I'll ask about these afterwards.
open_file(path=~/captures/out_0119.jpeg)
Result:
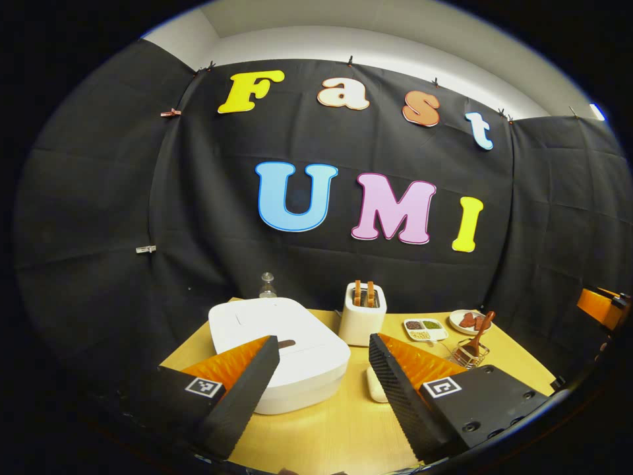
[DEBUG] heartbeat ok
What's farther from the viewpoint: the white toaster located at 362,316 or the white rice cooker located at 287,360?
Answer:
the white toaster
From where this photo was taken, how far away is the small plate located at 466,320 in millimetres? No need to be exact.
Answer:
625 millimetres
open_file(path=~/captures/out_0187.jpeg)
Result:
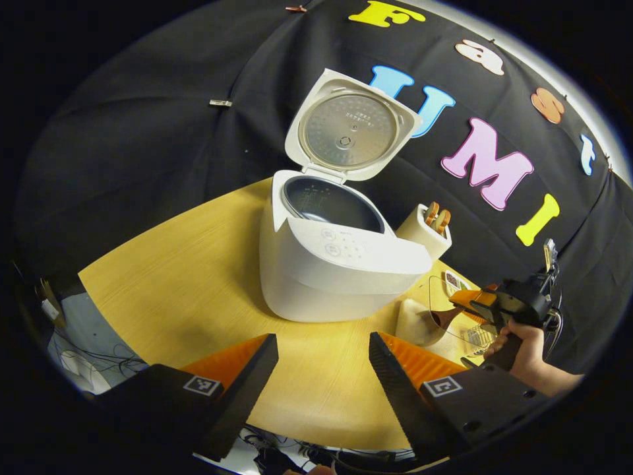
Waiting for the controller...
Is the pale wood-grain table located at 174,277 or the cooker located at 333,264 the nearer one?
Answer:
the cooker
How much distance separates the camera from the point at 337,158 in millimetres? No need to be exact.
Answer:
421 millimetres
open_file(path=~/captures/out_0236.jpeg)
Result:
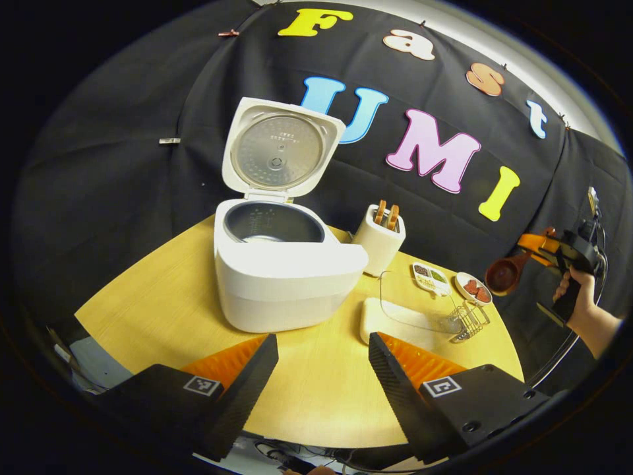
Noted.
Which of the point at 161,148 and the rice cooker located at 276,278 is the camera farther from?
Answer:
the point at 161,148
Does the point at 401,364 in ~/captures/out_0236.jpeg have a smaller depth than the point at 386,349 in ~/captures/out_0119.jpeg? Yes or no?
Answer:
yes
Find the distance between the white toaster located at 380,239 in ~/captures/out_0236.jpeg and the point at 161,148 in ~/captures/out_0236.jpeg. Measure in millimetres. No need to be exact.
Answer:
925 millimetres
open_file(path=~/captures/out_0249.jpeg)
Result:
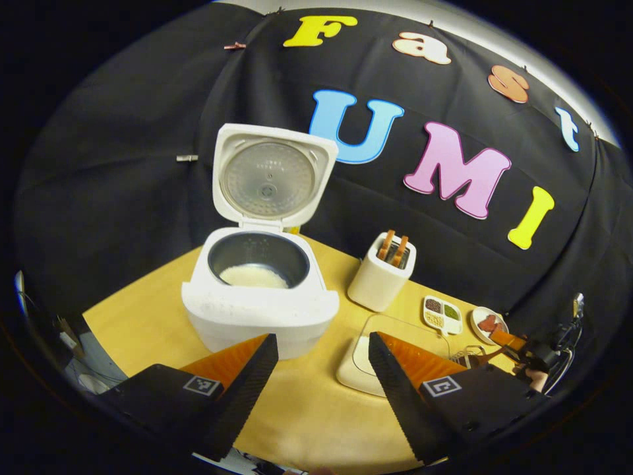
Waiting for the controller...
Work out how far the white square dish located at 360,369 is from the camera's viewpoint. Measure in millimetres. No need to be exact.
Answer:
336 millimetres
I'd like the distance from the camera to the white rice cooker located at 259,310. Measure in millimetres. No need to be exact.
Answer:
244 millimetres
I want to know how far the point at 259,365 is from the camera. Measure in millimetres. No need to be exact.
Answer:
101 millimetres
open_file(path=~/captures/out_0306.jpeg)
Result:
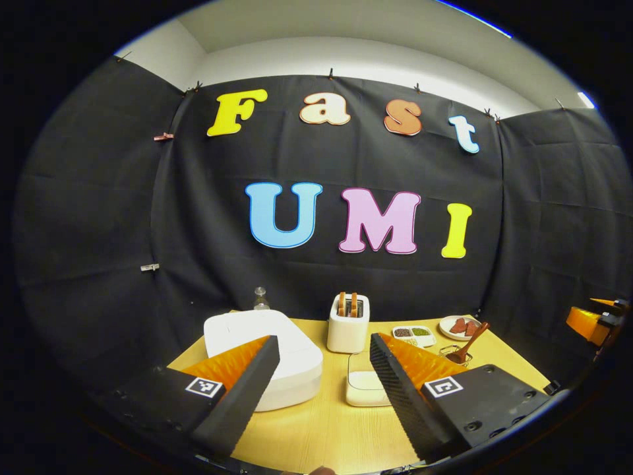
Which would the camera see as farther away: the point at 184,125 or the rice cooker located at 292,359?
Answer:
the point at 184,125
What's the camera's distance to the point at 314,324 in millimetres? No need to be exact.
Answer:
806 millimetres
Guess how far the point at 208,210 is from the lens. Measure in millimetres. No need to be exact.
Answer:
842 millimetres
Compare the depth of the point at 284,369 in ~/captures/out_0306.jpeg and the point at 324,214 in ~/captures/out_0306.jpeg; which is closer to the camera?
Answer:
the point at 284,369 in ~/captures/out_0306.jpeg
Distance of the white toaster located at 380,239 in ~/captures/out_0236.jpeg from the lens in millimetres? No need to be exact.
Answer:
536 millimetres
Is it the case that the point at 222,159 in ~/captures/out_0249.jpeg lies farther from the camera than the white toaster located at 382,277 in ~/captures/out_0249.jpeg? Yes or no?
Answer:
no
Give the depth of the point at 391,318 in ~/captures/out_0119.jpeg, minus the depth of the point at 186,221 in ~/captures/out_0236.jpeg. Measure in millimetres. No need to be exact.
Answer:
-142 millimetres
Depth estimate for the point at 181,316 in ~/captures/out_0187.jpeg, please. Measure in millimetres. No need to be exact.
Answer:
245 millimetres
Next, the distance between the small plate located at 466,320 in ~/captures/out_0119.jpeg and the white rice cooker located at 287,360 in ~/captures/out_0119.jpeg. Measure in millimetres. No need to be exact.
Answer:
758 millimetres
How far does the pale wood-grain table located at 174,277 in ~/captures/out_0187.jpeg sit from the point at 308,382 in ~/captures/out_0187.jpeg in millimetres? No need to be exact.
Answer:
286 millimetres
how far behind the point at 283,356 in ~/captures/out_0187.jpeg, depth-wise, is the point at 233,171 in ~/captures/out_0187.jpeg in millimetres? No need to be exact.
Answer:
580 millimetres
